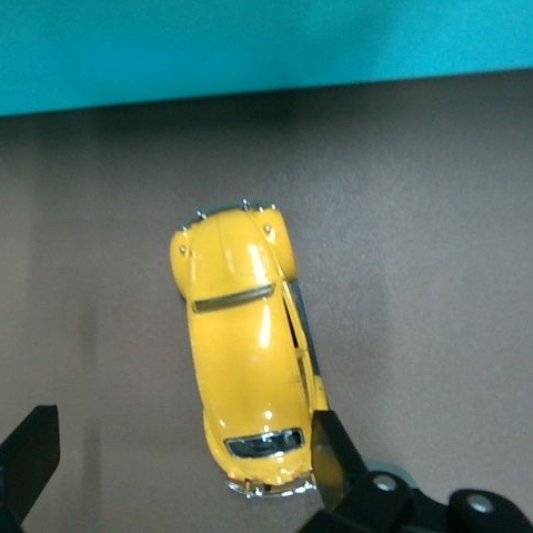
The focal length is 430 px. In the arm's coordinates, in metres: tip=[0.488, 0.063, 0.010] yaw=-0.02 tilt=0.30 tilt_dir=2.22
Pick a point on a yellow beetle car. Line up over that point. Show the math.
Yellow beetle car: pixel (260, 385)
Where the gripper would land: (196, 424)
Gap right in the picture ≈ 0.030 m
Gap up in the picture ≈ 0.019 m
Picture right, in the arm's axes = (cos(yaw), sin(yaw)) = (cos(-0.02), sin(-0.02)) = (1.000, -0.020)
Picture up, in the arm's axes = (-sin(yaw), cos(yaw)) = (0.020, 1.000)
Move = gap right * picture right + gap up * picture up = 0.030 * (1.000, -0.020) + 0.019 * (0.020, 1.000) = (0.030, 0.018) m
Goal = tip + move = (0.488, 0.063) + (0.030, 0.018) = (0.518, 0.081) m
Distance to move = sqrt(0.030^2 + 0.018^2) = 0.035 m
Lined up before moving (within 0.02 m)? 0.035 >= 0.02, so no
